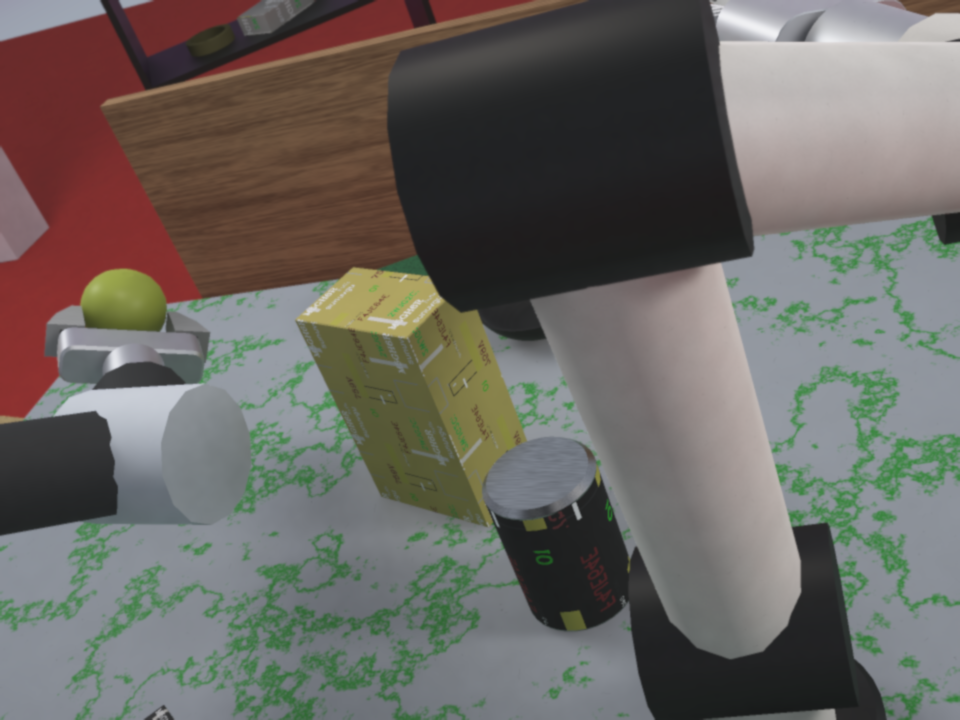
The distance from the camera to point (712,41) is 0.359 metres.
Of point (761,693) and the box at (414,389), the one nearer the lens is point (761,693).
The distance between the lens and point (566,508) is 0.701 metres.
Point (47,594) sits 0.977 metres from the camera.
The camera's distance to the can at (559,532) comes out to 0.708 metres.
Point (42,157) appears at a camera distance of 4.341 metres.
